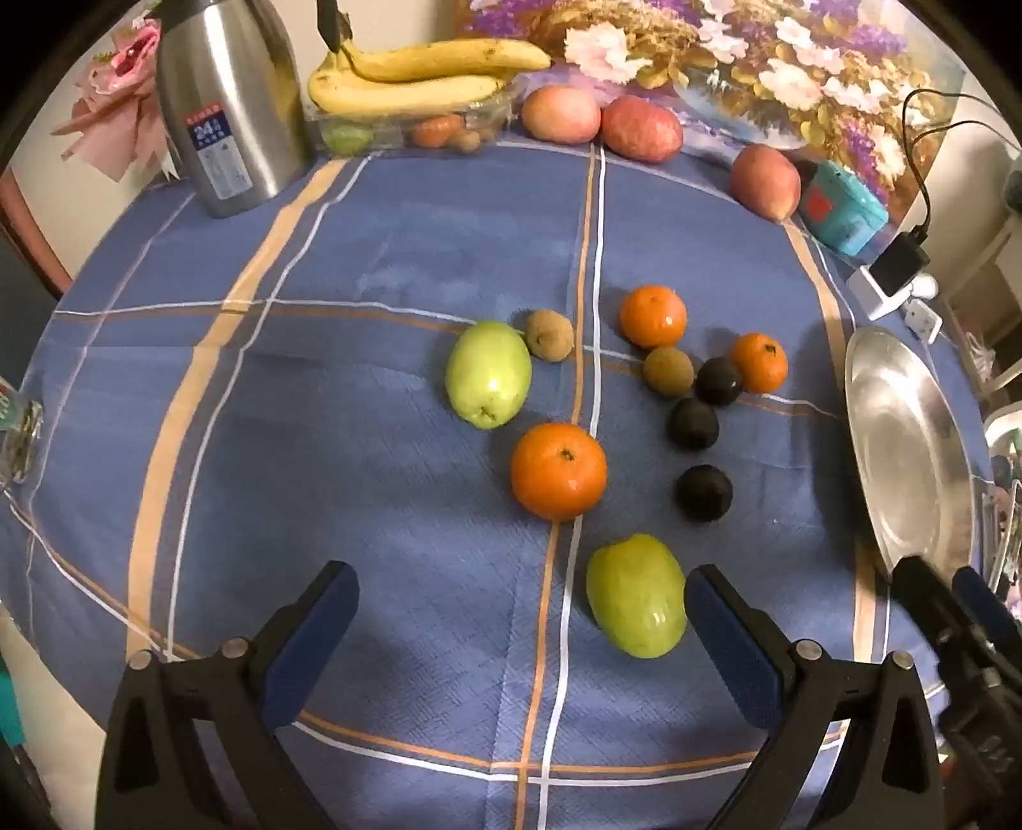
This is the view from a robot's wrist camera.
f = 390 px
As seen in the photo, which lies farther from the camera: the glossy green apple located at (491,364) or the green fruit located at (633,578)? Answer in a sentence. I think the glossy green apple.
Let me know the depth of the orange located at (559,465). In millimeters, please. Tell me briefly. Around 145 mm.
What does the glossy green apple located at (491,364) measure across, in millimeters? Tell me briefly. Close to 36 mm.
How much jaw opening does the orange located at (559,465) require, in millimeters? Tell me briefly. About 38 mm, judging by the image.
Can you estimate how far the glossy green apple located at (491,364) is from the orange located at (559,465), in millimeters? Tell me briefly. Straight line: 49 mm.
